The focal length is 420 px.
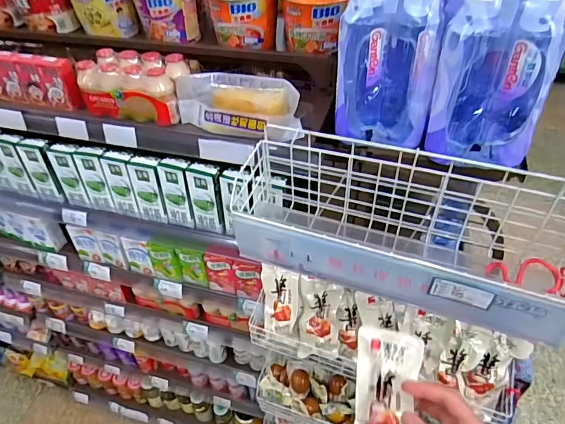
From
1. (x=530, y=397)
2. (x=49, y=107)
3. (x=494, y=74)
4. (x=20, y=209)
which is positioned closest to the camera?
(x=494, y=74)

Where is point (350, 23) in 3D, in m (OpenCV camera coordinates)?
(0.072, -0.199, 0.440)

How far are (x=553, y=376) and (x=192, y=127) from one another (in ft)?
5.631

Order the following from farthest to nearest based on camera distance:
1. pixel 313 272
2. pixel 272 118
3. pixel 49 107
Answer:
pixel 49 107
pixel 272 118
pixel 313 272

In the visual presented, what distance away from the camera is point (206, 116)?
673 millimetres

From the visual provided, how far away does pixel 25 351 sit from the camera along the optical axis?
1.520 metres

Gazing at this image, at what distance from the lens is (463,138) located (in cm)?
46.7

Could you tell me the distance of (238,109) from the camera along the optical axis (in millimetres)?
642

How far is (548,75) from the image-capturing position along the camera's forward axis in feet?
1.307

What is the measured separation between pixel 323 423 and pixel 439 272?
525mm

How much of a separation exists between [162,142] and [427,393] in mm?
562

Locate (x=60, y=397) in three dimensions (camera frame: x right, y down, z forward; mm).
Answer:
(-867, 725, 1628)

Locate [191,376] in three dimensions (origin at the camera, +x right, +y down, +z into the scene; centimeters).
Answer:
(-28.6, 51.4, 130.2)

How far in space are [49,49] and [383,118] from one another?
1005 mm

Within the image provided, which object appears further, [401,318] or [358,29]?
[401,318]

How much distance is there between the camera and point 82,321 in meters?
1.259

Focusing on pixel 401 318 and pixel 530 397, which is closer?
pixel 401 318

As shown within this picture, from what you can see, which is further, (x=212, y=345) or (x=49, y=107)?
(x=212, y=345)

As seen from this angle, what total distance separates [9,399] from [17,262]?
824 millimetres

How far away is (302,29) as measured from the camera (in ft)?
2.414

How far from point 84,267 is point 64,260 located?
0.192 ft

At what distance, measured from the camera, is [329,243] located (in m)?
0.466

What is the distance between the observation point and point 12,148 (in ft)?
2.655
